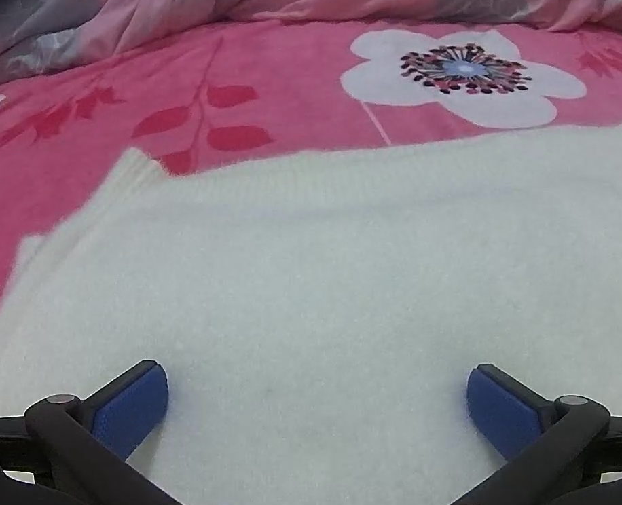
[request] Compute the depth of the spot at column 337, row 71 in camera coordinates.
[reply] Relative to the camera, the spot at column 337, row 71 sits at a depth of 0.446 m.
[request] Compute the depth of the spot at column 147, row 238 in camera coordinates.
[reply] Relative to the camera, the spot at column 147, row 238 sits at a depth of 0.204 m.
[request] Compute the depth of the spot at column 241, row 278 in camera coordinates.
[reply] Relative to the camera, the spot at column 241, row 278 sits at a depth of 0.181 m.
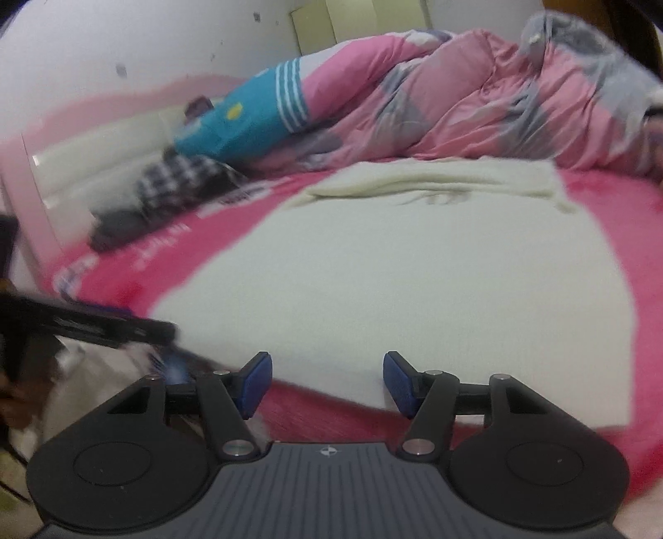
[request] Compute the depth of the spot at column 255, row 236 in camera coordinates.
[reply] Relative to the camera, the spot at column 255, row 236 sits at a depth of 0.401 m.
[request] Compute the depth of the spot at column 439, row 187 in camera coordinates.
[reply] Relative to the camera, the spot at column 439, row 187 sits at a depth of 0.411 m.
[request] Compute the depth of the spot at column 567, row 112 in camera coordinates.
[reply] Relative to the camera, the spot at column 567, row 112 sits at a depth of 0.406 m.
